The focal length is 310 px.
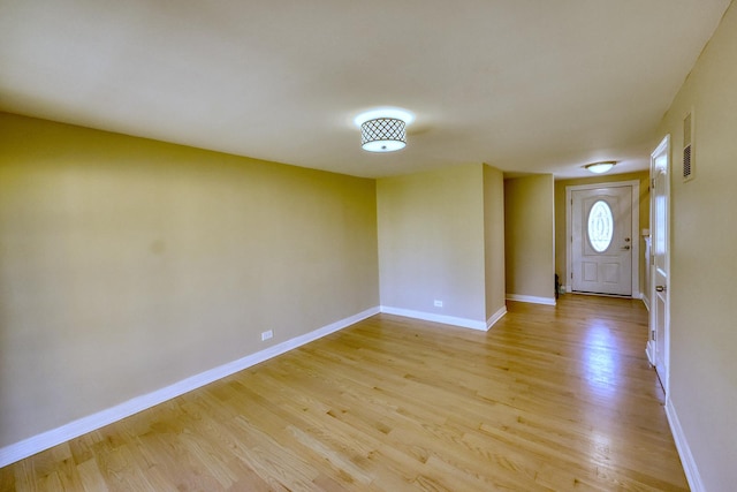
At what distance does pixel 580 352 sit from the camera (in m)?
3.48

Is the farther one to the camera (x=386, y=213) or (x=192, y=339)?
(x=386, y=213)

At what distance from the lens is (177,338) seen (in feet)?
9.45

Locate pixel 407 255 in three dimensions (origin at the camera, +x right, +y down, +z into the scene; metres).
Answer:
(0.63, 0.15, 5.00)

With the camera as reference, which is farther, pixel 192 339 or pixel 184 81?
pixel 192 339

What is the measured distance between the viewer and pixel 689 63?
5.43ft

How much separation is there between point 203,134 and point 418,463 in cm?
299

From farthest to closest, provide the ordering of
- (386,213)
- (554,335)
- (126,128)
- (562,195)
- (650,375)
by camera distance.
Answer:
(562,195) → (386,213) → (554,335) → (650,375) → (126,128)

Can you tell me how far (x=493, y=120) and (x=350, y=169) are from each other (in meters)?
2.30

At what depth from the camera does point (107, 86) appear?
1.74m

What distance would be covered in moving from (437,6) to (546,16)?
1.54ft

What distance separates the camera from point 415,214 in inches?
191

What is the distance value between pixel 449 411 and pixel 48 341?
3.06 m

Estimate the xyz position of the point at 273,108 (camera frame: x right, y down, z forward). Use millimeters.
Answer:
(-656, -946, 2111)

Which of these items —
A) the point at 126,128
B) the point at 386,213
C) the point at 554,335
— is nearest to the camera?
the point at 126,128

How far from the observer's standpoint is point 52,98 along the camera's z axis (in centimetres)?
185

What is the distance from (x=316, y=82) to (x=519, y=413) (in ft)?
9.14

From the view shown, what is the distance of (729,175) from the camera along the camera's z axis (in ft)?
4.14

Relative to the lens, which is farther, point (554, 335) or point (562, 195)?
point (562, 195)

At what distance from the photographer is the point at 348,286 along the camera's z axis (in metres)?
4.76

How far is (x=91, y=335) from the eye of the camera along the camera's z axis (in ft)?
7.86

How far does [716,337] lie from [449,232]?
10.5ft

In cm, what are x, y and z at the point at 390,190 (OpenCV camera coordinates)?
(38, -92, 511)
